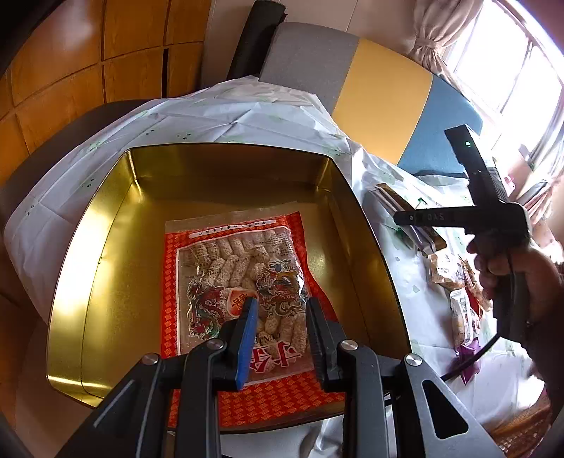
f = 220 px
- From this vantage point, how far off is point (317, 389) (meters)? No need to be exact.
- 0.12 meters.
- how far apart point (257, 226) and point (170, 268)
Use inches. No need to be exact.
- 4 inches.
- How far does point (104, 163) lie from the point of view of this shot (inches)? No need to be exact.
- 10 inches.
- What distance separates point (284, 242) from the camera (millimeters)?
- 202 millimeters.
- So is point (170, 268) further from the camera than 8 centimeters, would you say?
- Yes.
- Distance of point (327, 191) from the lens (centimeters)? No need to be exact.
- 28 centimeters.
